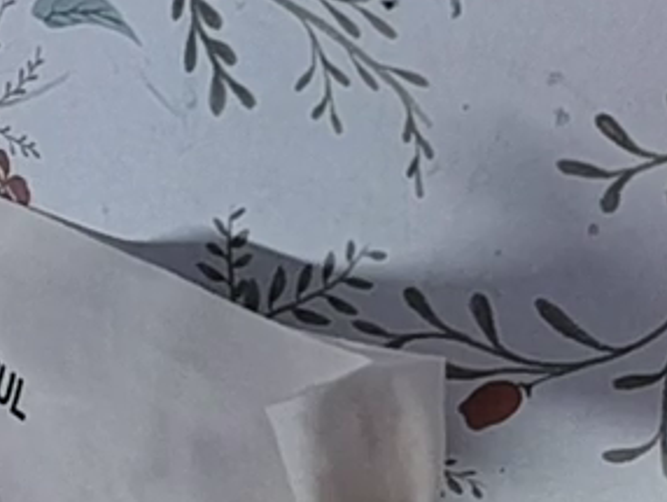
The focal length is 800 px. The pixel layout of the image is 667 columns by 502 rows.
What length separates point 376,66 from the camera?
0.12 meters

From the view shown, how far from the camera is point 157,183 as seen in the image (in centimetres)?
13.7

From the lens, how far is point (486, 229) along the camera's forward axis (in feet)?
0.39

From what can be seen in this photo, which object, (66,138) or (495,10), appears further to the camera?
(66,138)

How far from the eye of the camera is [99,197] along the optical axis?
14.2cm

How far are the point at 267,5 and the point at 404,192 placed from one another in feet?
0.12

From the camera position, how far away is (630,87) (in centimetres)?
10.8

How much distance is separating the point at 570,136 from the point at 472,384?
0.140ft

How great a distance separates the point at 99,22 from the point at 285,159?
43mm

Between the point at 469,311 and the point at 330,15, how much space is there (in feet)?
0.17

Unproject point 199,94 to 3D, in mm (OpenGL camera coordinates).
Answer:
(-23, 26, -130)

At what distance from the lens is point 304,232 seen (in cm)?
13.0

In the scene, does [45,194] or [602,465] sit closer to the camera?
[602,465]

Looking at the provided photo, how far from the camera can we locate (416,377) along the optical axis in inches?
3.85

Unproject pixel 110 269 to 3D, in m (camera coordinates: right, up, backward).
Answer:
(-0.041, -0.004, -0.142)

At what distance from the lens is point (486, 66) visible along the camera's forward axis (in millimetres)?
114

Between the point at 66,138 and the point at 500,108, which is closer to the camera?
the point at 500,108

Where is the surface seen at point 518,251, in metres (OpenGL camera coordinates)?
(0.028, 0.000, -0.119)

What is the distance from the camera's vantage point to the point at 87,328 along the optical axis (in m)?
0.14

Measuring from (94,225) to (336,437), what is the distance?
0.07 m

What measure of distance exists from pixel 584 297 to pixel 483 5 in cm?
4.7
